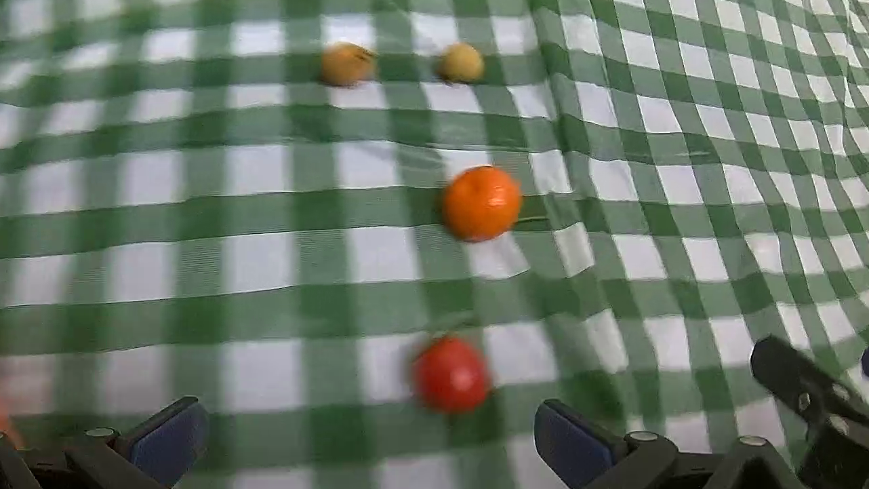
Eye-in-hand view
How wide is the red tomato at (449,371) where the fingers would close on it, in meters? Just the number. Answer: 0.030
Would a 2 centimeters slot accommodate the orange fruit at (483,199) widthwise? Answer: nope
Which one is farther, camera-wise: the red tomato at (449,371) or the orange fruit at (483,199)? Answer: orange fruit
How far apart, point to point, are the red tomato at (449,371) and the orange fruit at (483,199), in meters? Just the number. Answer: 0.087
